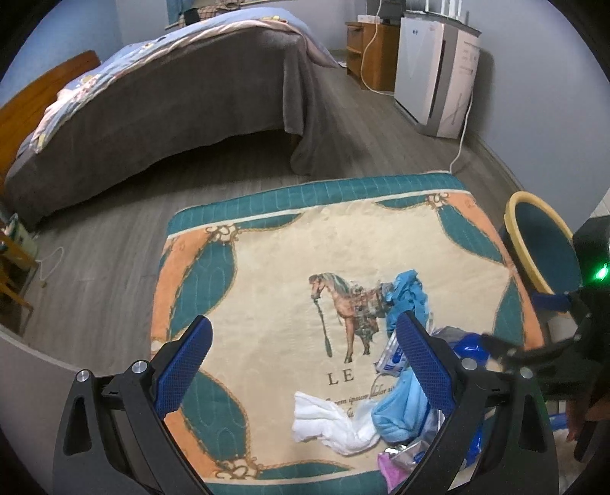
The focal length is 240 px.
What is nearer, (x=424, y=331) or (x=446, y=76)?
(x=424, y=331)

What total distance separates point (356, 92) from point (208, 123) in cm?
106.6

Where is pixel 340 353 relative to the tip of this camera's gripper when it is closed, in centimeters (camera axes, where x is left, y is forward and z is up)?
(-3.7, 9.5, -7.1)

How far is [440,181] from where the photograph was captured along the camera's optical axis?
1.118 feet

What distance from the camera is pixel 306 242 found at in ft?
0.990

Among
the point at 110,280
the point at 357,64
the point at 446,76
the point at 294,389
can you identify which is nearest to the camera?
the point at 294,389

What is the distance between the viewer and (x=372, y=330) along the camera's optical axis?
0.238 m

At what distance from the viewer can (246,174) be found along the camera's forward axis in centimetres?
76.0

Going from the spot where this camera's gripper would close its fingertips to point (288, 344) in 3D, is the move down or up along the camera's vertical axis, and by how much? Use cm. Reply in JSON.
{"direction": "down", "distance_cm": 6.3}

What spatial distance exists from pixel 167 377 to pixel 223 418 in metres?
0.183

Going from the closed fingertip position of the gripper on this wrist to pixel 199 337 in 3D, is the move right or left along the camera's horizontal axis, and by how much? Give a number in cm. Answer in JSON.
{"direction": "left", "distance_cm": 4.7}

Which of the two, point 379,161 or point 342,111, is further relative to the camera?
point 342,111

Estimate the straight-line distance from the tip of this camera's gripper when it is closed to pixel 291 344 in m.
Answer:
0.123

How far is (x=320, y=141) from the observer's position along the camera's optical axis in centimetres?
78.0

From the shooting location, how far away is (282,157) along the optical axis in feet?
2.636

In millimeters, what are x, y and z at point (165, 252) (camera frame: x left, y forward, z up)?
(205, 301, -1)

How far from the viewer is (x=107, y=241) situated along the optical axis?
641mm

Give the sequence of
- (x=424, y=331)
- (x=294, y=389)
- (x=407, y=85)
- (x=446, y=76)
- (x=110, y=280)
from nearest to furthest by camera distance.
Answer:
(x=424, y=331), (x=294, y=389), (x=110, y=280), (x=446, y=76), (x=407, y=85)

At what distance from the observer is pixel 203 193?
2.366 feet

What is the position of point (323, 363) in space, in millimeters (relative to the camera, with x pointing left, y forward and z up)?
(-19, 222, -115)

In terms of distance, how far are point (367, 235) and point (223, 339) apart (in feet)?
0.723

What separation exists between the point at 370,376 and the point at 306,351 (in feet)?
0.237

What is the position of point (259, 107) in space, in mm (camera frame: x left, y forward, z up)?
(131, 574, 414)

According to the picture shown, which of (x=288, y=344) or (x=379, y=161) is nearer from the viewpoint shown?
(x=288, y=344)

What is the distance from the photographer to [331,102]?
110.8 cm

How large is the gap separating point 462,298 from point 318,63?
2.432ft

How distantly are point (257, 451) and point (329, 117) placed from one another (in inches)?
46.39
